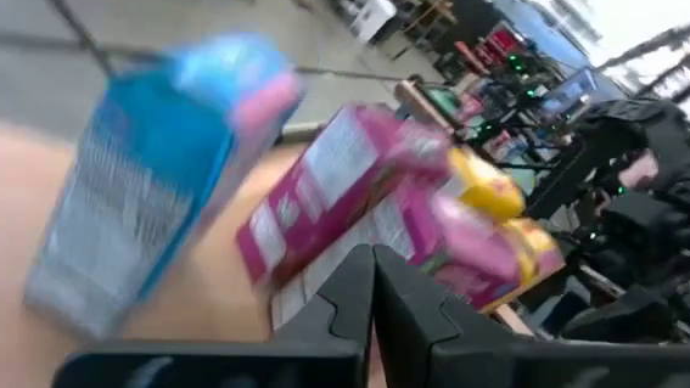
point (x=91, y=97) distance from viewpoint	173.7 centimeters
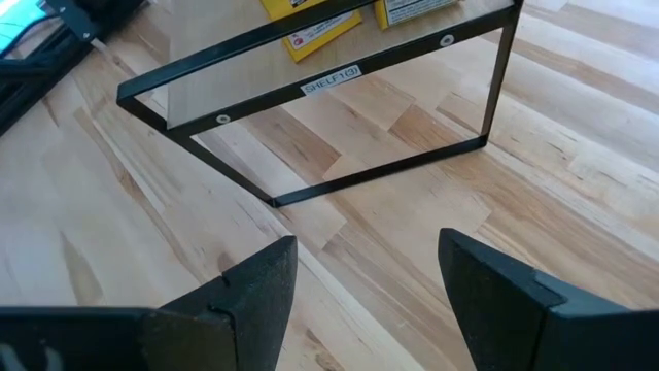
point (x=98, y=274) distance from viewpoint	35.9 centimeters
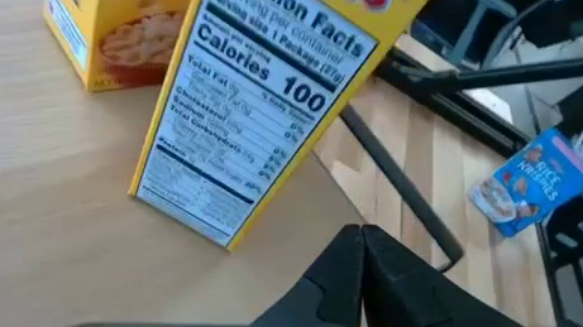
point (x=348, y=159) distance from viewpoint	45.2 centimeters
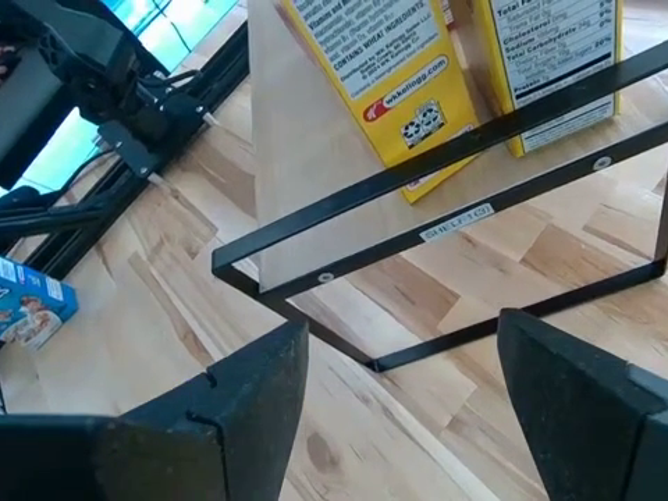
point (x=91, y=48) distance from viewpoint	50.1 centimeters
